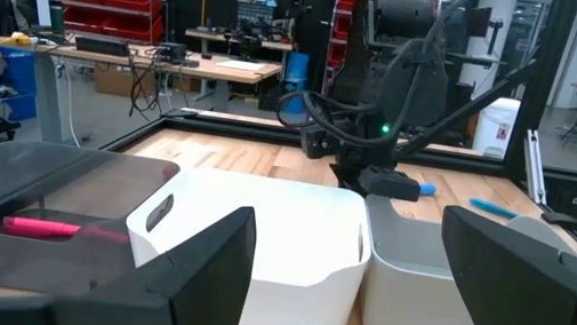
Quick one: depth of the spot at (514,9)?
364.9 cm
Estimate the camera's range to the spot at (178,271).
6.8 cm
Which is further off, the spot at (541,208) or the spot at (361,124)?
The spot at (541,208)
